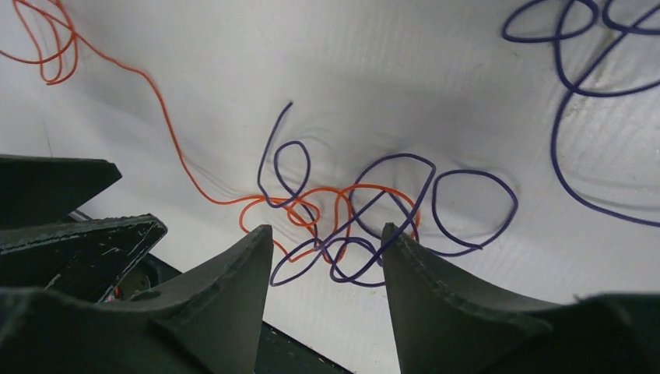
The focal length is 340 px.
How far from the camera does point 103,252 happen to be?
0.500 feet

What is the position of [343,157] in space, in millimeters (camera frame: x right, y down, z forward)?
(7, -18, 186)

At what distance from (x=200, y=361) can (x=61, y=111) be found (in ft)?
1.109

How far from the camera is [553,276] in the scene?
157mm

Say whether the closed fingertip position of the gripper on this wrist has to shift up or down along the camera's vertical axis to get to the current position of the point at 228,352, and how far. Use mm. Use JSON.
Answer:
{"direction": "down", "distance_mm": 24}

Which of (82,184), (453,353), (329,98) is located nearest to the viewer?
(453,353)

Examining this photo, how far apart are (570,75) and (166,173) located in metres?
0.260

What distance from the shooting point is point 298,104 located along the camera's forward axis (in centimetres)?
18.7

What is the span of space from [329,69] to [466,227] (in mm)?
106

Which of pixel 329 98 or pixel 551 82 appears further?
pixel 329 98

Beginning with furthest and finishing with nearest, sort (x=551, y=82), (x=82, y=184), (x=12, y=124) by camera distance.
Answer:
(x=12, y=124), (x=82, y=184), (x=551, y=82)

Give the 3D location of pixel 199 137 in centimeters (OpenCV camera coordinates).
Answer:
(-9.0, -3.6, 23.1)

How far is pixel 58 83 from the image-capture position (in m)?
0.288

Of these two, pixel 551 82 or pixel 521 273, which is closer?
pixel 551 82

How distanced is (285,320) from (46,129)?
29.8 centimetres

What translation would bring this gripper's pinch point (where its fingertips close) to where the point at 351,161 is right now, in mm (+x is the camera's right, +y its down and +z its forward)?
(13, -33, 35)

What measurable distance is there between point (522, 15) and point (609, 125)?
2.12 inches

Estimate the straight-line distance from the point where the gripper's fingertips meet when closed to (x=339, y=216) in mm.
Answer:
52

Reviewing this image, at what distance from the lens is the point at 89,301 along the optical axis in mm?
157

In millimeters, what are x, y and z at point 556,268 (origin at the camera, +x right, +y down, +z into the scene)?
(105, 36, 155)

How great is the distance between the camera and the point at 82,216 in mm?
356

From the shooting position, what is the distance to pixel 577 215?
5.64 inches

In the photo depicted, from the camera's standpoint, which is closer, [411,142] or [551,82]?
[551,82]

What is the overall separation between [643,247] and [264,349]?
265mm

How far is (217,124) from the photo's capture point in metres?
0.220

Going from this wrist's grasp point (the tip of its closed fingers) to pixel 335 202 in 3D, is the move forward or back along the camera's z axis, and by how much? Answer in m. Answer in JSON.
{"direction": "forward", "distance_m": 0.050}

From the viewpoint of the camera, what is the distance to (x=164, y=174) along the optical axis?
264 millimetres
